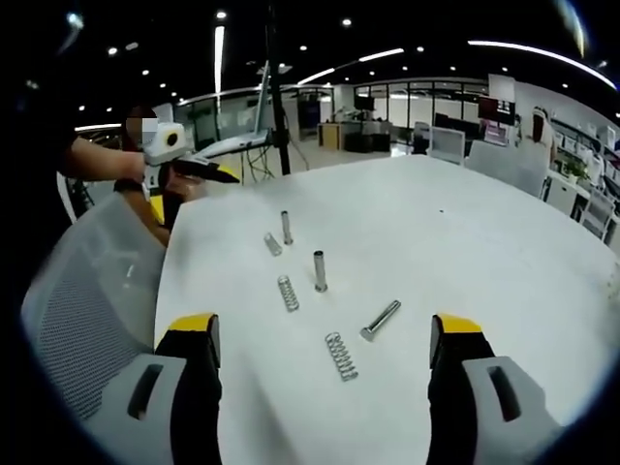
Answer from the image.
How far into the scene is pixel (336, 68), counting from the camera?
about 441.4 cm
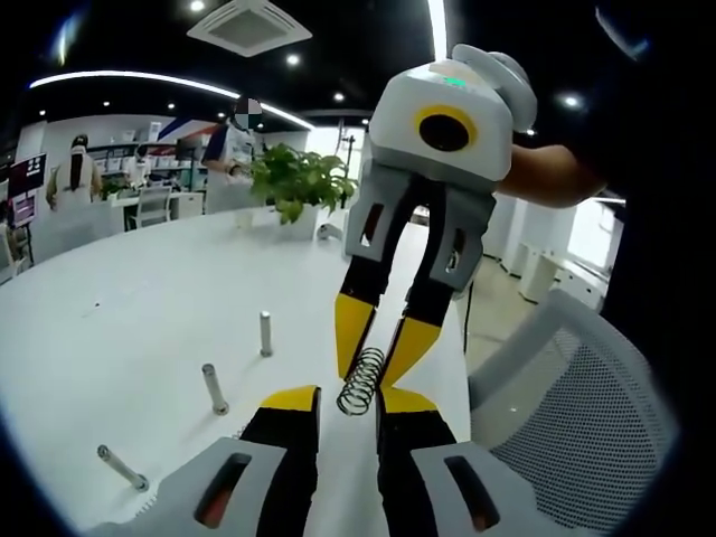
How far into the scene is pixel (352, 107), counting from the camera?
about 415.2 cm
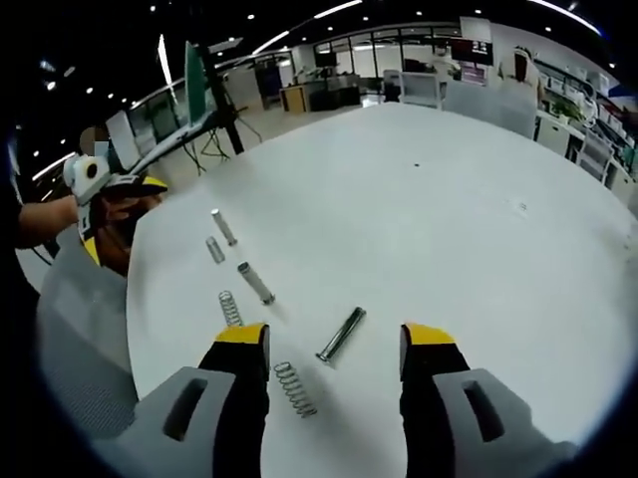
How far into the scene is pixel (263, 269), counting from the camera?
about 24.4 cm
